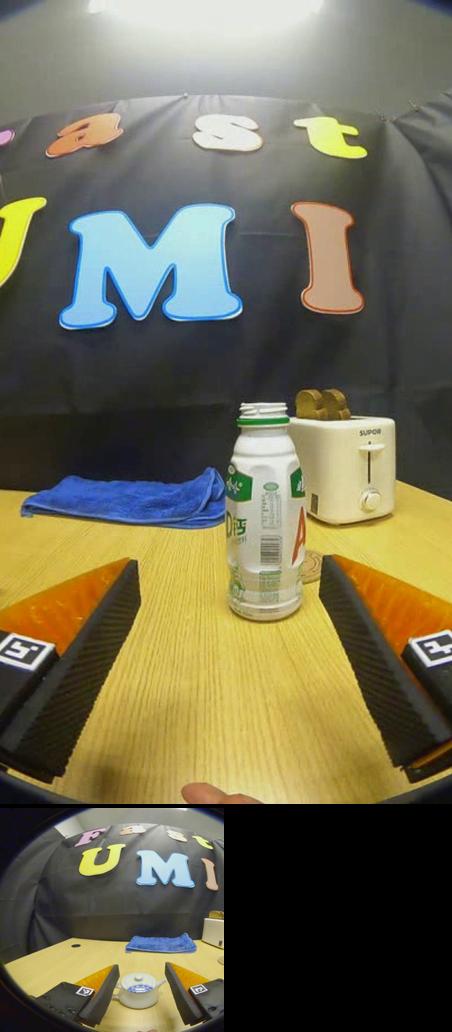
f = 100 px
**i need the depth for the small white teapot near (139, 994)
Report lengths in mm.**
106

**Work out how far the white toaster near (219, 932) is from the camera's viewpoint. Report lengths in mm.**
262

**Depth reading at the folded blue towel near (160, 944) in mm?**
423

